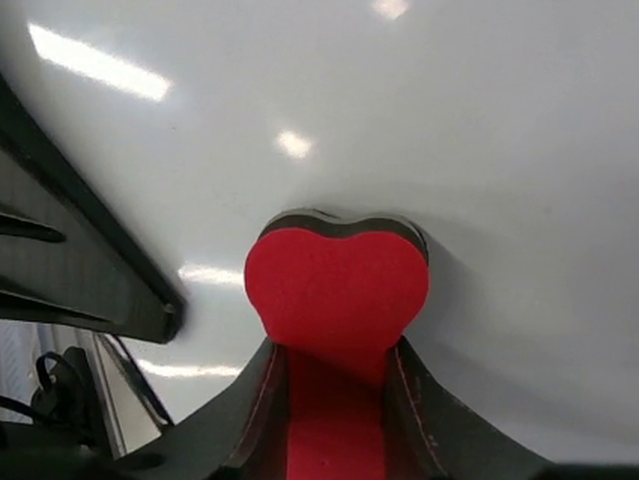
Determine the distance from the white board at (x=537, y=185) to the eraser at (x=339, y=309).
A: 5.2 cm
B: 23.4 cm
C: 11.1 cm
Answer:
A: 5.2 cm
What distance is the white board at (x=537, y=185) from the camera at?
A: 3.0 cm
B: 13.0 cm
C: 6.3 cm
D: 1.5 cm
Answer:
B: 13.0 cm
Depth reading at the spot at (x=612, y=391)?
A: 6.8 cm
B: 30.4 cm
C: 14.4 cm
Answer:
C: 14.4 cm
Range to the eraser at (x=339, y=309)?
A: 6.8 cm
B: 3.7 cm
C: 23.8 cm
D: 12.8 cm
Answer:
D: 12.8 cm
